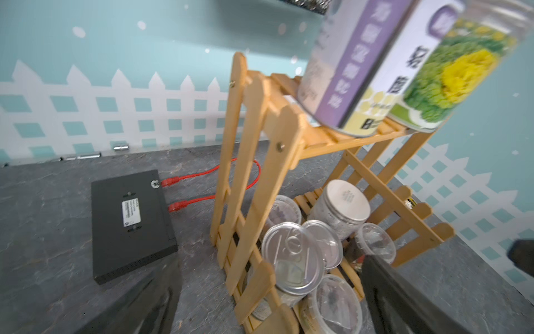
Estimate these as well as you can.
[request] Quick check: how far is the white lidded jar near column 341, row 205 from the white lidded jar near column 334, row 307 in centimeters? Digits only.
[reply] 13.6
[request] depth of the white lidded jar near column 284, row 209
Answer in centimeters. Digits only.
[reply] 32.4
